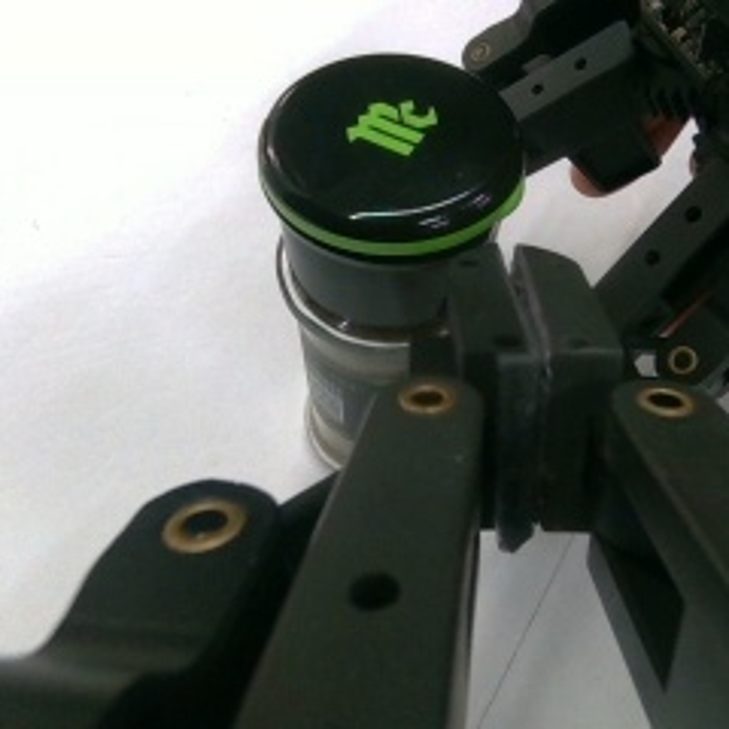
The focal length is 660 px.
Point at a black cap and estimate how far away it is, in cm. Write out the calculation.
Location: (390, 150)
Edge pixels: (259, 157), (520, 157)
Apparent size = 520 - 259 = 261 px
Physical size ≈ 3.9 cm
Distance from the camera = focal length × physical size / apparent size = 660 × 3.9 / 261 = 9.9 cm
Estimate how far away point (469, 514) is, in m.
0.062
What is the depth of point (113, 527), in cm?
16.9
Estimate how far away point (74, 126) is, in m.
0.232
